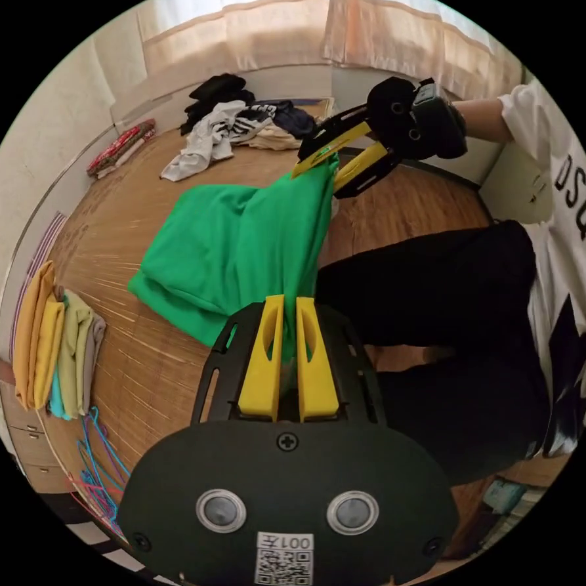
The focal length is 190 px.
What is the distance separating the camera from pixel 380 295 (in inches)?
9.17

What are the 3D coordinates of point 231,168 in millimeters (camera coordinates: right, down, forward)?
(-171, -350, 440)

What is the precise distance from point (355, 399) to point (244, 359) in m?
0.050

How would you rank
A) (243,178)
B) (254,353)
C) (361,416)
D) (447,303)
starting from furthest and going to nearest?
(243,178) > (447,303) > (254,353) > (361,416)

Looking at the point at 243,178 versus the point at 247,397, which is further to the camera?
the point at 243,178

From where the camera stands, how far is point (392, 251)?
0.248m

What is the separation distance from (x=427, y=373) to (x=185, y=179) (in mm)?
736

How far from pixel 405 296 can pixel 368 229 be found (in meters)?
0.896

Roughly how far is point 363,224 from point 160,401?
1.147m

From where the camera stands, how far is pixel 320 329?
0.094 metres

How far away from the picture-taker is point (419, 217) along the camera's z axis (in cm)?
102.1

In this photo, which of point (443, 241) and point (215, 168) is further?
point (215, 168)

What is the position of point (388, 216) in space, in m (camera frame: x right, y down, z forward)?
(0.600, -0.488, 1.027)

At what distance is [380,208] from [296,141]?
2.750 ft

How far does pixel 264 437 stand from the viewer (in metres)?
0.045

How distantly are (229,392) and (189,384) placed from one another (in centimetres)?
21.8

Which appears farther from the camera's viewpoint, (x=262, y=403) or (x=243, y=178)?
(x=243, y=178)

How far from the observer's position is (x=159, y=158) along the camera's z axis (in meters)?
0.632

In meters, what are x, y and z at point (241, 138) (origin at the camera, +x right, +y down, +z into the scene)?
(-0.172, -0.522, 0.486)

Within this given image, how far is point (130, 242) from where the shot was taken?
0.375m

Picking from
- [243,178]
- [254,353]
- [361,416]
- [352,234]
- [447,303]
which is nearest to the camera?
[361,416]

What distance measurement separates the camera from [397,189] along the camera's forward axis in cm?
115.1

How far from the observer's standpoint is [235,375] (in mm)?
70
